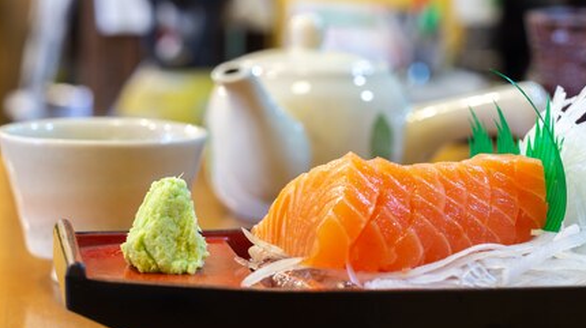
Taking depth into account, the white ceramic teapot @ (326, 116) and the raw salmon fillet @ (405, 210) are 248 mm apart.
Between the white ceramic cup and the white ceramic teapot, the object deeper in the scene is the white ceramic teapot.
Comparing the white ceramic cup and the white ceramic teapot, the one that measures more along its longest axis is the white ceramic teapot.
The real-world length of the raw salmon fillet comes to approximately 99 mm.
